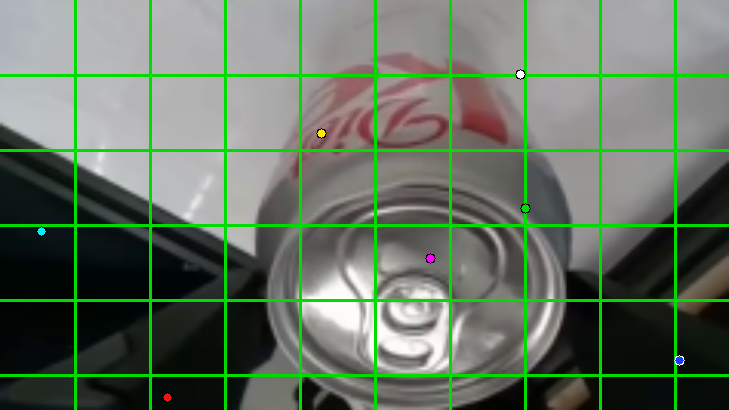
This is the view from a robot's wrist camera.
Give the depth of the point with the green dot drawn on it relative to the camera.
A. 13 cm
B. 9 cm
B.
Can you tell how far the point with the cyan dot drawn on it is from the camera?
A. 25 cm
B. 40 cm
A.
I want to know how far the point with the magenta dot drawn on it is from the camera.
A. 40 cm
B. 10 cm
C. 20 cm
B.
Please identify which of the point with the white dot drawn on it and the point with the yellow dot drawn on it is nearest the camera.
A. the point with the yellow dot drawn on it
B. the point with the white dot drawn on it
A.
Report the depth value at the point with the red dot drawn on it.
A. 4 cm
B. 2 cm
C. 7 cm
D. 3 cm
C.
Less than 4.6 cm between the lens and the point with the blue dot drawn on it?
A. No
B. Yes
A.
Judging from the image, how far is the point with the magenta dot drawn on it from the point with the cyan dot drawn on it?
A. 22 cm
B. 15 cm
A.
